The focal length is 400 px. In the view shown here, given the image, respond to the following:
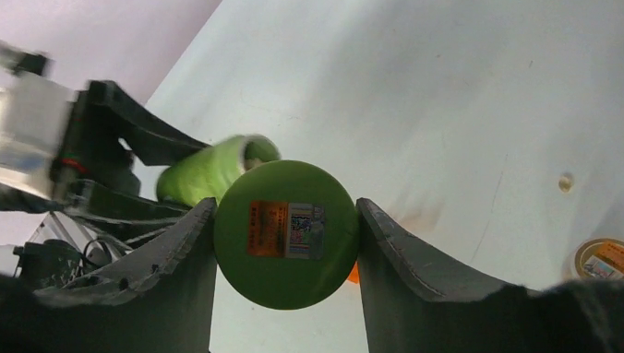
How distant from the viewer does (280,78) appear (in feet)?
2.037

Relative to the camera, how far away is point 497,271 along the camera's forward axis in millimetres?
370

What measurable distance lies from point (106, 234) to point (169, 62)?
65.5 cm

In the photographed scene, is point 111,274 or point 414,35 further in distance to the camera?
point 414,35

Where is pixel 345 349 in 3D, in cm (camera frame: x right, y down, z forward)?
(3.3, 17.2, 40.1)

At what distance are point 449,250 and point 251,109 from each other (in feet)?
1.202

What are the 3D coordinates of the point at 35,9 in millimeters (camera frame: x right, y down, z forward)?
(-469, -283, 632)

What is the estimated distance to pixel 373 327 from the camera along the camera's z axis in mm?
124

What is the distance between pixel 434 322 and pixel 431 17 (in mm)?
537

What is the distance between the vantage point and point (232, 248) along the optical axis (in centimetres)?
12.5

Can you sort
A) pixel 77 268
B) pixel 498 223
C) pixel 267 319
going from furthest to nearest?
pixel 77 268 → pixel 267 319 → pixel 498 223

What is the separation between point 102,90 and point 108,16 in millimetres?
580

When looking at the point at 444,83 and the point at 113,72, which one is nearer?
the point at 444,83

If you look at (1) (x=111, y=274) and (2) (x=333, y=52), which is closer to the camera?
(1) (x=111, y=274)

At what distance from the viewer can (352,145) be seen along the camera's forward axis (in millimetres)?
503

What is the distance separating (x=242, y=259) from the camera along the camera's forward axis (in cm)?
12.5

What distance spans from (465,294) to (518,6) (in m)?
0.519

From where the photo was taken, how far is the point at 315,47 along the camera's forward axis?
2.019 feet

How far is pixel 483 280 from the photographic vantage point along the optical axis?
0.252ft

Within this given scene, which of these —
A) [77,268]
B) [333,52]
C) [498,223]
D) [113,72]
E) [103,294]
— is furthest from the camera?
[113,72]

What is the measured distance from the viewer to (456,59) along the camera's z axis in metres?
0.487

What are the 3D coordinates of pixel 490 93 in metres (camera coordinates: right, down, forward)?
(0.197, -0.092, 0.446)

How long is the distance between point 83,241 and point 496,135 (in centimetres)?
65.7
